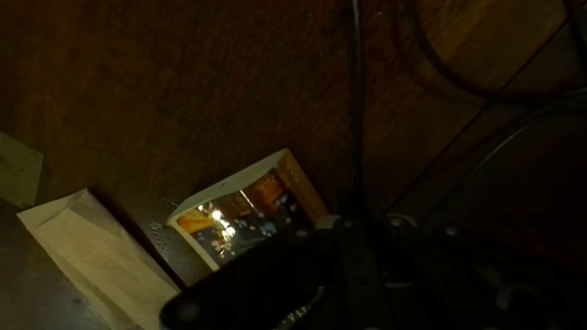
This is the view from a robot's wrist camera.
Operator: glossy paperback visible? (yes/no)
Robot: yes
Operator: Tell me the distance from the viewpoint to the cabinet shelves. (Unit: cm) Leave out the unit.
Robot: not in this picture
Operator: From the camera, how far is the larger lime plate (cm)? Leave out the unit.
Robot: not visible
